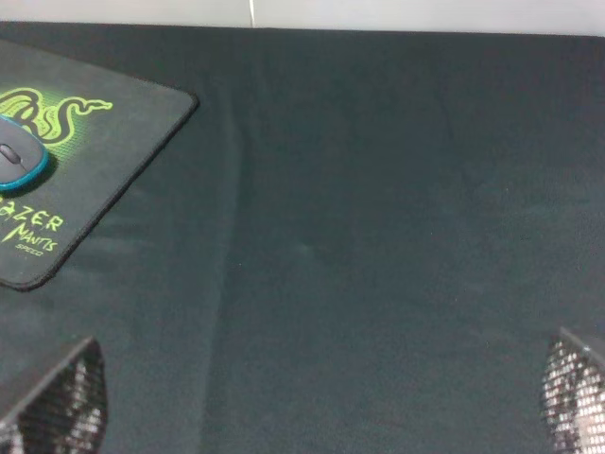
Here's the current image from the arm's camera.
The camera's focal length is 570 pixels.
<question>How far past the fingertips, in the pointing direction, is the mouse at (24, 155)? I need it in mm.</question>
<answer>About 367 millimeters, forward only.</answer>
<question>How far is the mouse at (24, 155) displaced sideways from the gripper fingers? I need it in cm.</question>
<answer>Maybe 23.3 centimeters to the left.</answer>
